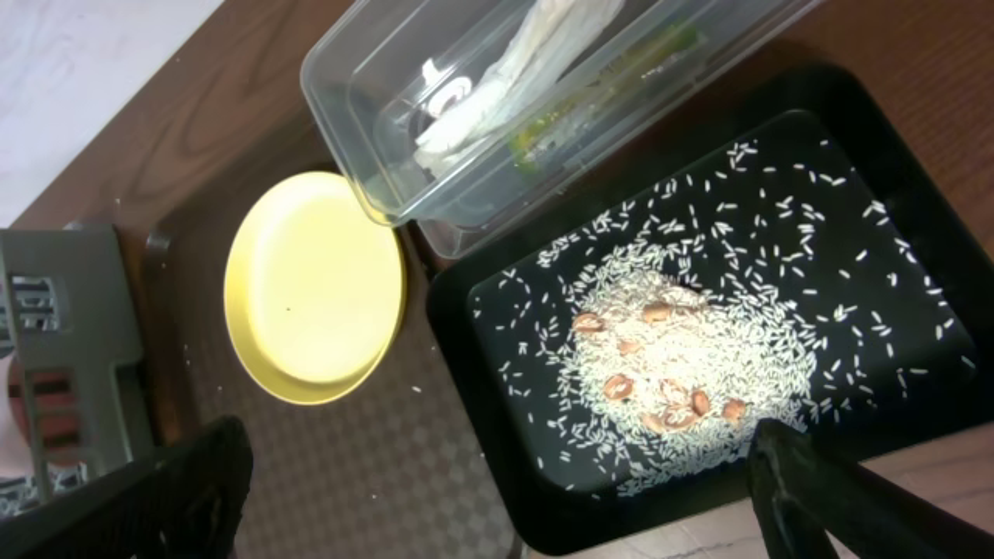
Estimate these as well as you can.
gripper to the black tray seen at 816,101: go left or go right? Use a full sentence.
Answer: The side of the gripper that the black tray seen at 816,101 is on is the right.
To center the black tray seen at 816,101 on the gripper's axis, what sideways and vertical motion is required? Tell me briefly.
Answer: Shift 176 millimetres right and 45 millimetres up.
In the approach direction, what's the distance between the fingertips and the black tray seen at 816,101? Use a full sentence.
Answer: The gripper's remaining advance to be level with the black tray seen at 816,101 is 218 millimetres.
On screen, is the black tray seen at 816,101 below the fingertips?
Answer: No.
